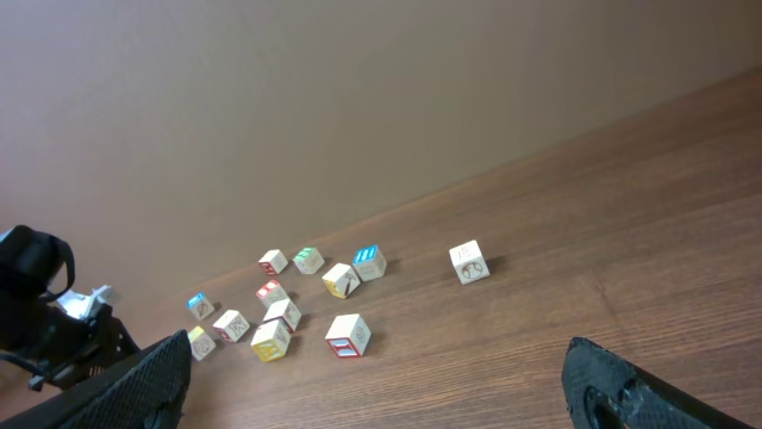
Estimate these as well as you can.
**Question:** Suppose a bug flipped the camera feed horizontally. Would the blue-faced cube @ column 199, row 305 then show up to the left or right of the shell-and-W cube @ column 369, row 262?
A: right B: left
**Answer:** A

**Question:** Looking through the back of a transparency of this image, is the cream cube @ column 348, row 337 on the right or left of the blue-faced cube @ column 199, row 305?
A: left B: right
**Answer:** A

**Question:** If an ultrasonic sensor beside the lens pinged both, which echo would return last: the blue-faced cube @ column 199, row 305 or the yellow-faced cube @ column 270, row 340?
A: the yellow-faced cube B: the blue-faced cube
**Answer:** B

